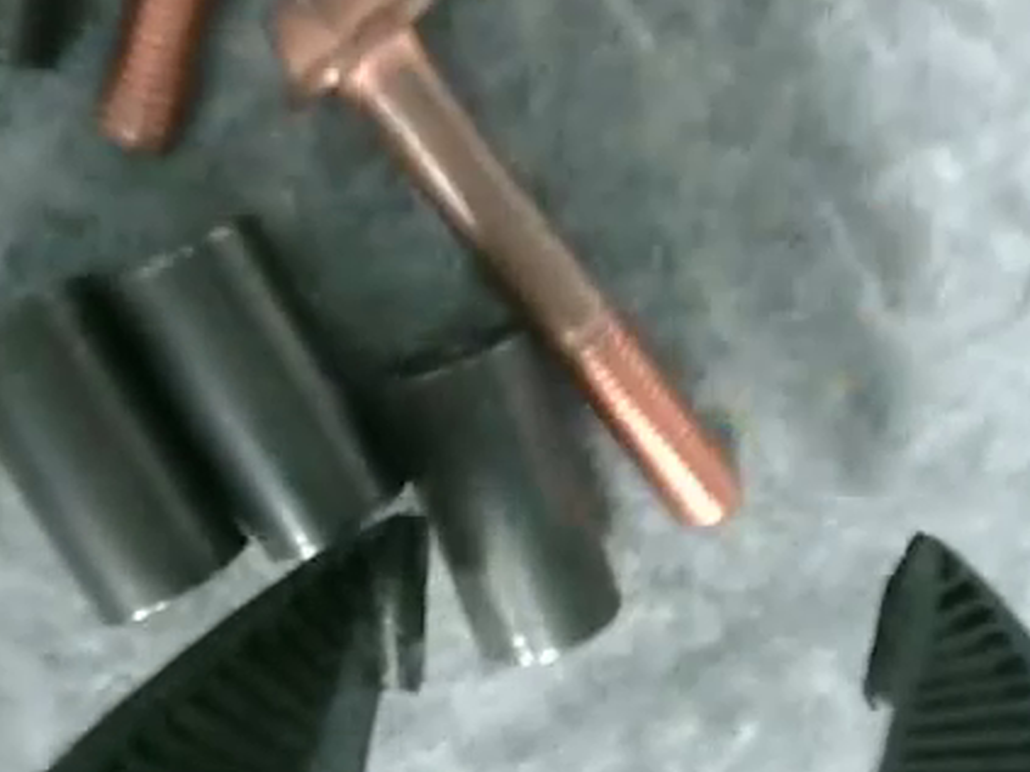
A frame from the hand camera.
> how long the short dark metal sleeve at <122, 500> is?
About 0.033 m
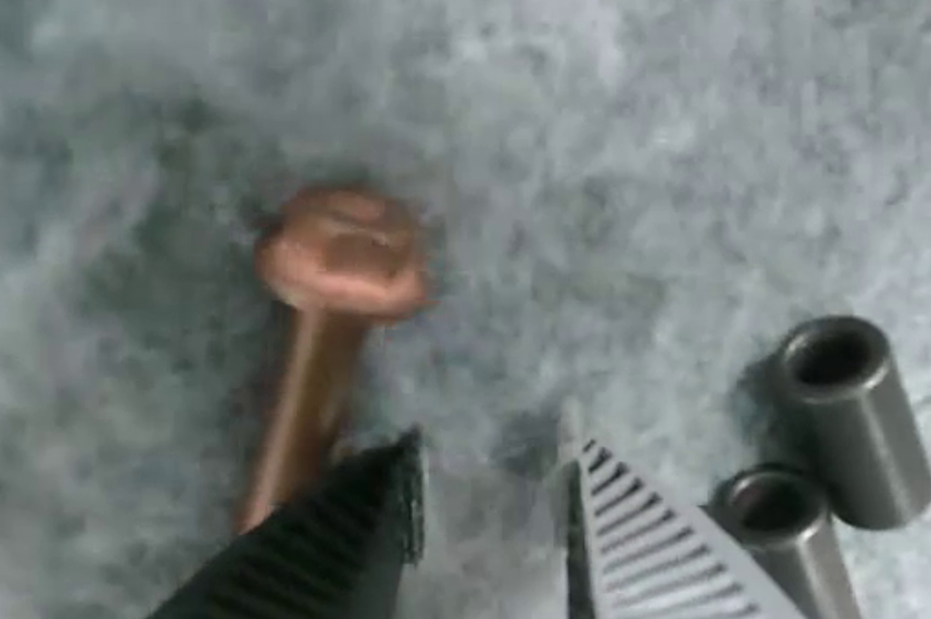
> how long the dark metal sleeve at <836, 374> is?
About 0.036 m
